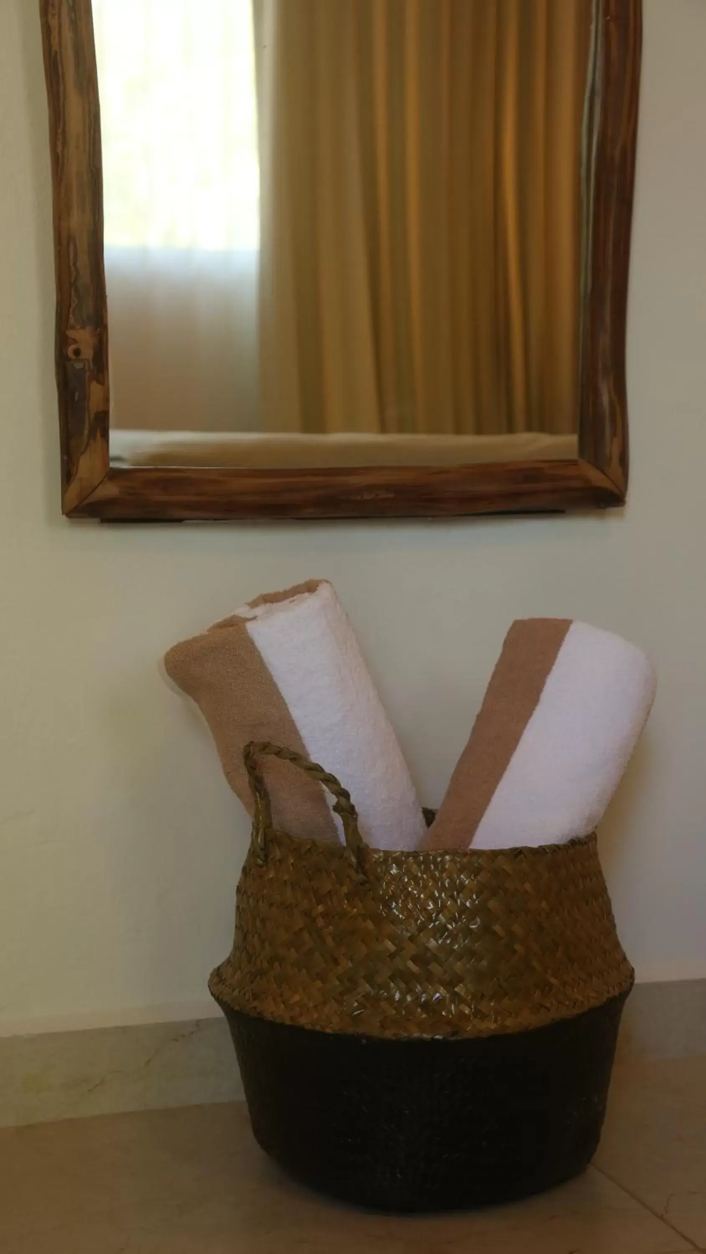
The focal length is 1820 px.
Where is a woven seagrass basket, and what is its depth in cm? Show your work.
Pixel: (420, 1010)
Endpoints: (240, 893), (601, 1126)
Apparent size = sqrt((601 - 240)^2 + (1126 - 893)^2) = 430 px
True size: about 31.7 cm
Depth = focal length * true size / apparent size = 1820 * 31.7 / 430 = 134.2 cm
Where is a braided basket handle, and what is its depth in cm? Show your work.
Pixel: (315, 774)
Endpoints: (244, 760), (366, 845)
Apparent size = sqrt((366 - 244)^2 + (845 - 760)^2) = 149 px
True size: about 11.1 cm
Depth = focal length * true size / apparent size = 1820 * 11.1 / 149 = 135.6 cm
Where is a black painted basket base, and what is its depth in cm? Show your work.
Pixel: (430, 1109)
Endpoints: (250, 1109), (603, 1109)
Apparent size = 603 - 250 = 353 px
True size: about 26.1 cm
Depth = focal length * true size / apparent size = 1820 * 26.1 / 353 = 134.6 cm
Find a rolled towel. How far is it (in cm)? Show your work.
Pixel: (303, 714)
Endpoints: (230, 618), (402, 847)
Apparent size = sqrt((402 - 230)^2 + (847 - 618)^2) = 286 px
True size: about 22.3 cm
Depth = focal length * true size / apparent size = 1820 * 22.3 / 286 = 141.9 cm
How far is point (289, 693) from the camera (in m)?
1.407
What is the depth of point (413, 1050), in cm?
131.2
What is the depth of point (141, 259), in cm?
153.3
